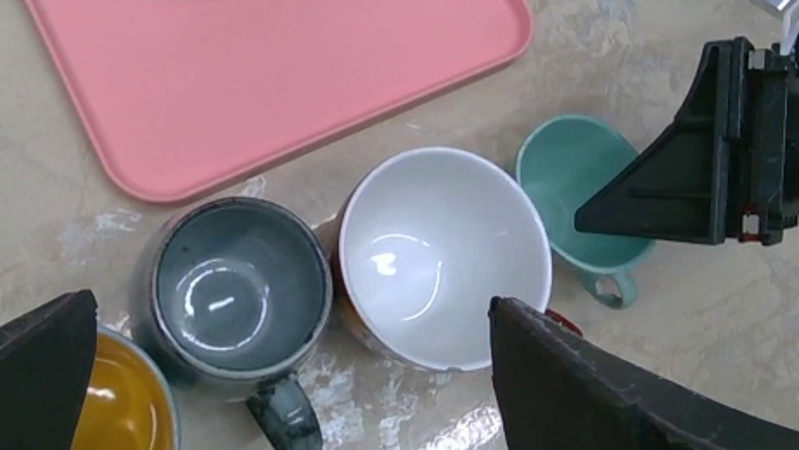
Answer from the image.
(1) Moving the teal cup away from the photo's centre by pulling: which side is the puller on, right or left? Format: JSON
Solution: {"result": "right"}
(2) Would a small move of the gripper to the camera's right take it farther from the teal cup? Format: JSON
Solution: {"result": "no"}
